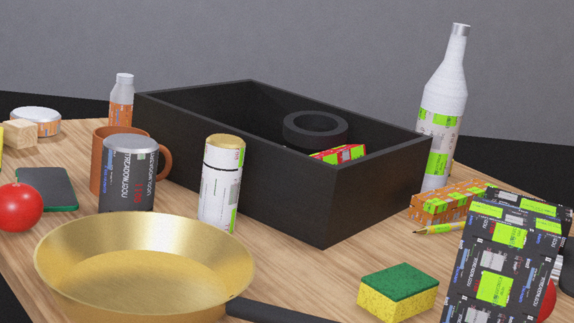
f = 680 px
<question>Which is further into the scene, the box located at (446, 202) or the can located at (128, 173)? Answer in a sentence.</question>
<answer>The box is more distant.</answer>
<question>What depth would a depth sensor at the camera report for the sponge located at (397, 292)? Tell me briefly.</question>
<answer>Maybe 78 centimeters.</answer>
<question>How far is the cube located at (20, 133) from where the picture was taken? Answer in a sentence.</question>
<answer>I'd say 111 centimeters.</answer>
<question>How much is the distance from the box located at (446, 202) to the cube located at (20, 133)? Tell me briefly.</question>
<answer>Close to 70 centimeters.</answer>
